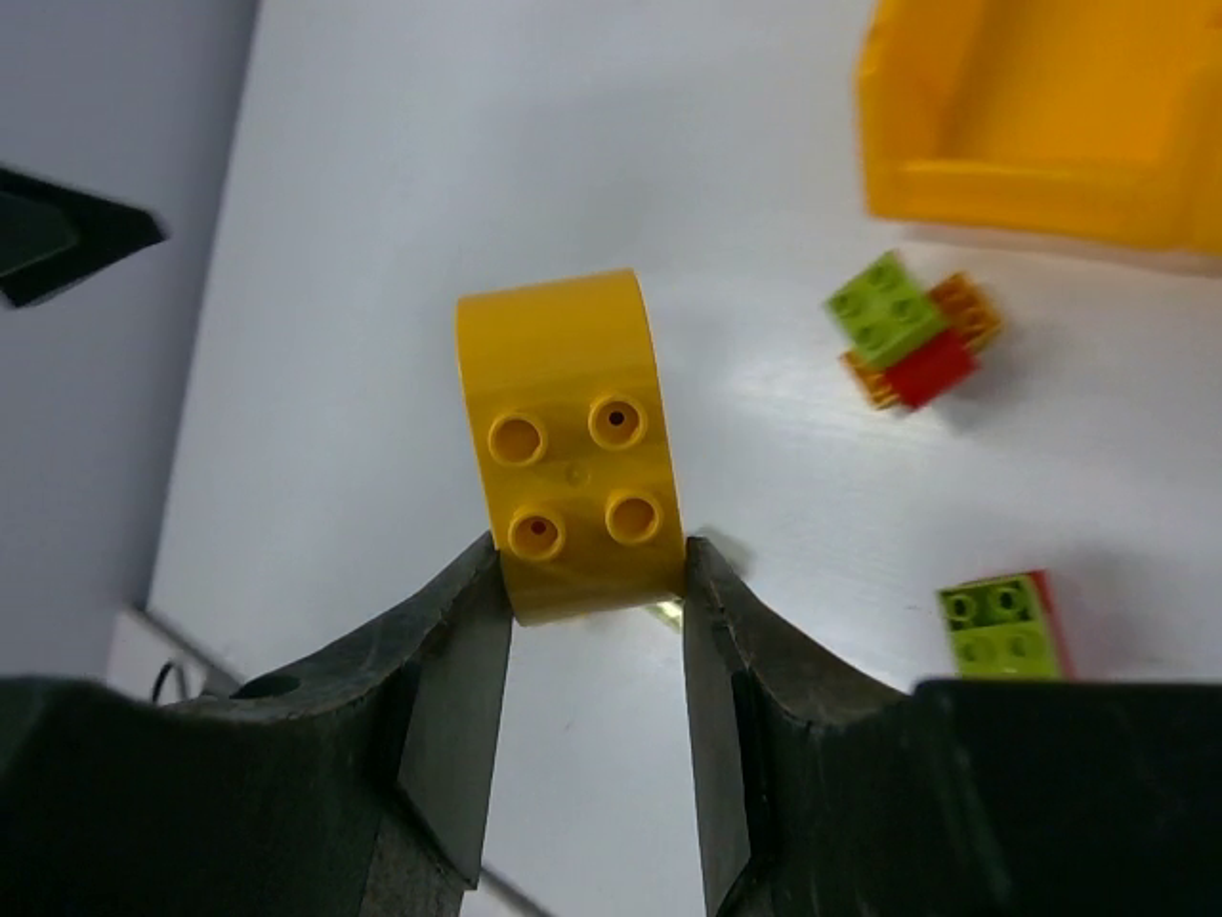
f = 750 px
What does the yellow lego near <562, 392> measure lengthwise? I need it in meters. 0.059 m
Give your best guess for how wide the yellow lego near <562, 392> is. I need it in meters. 0.032 m
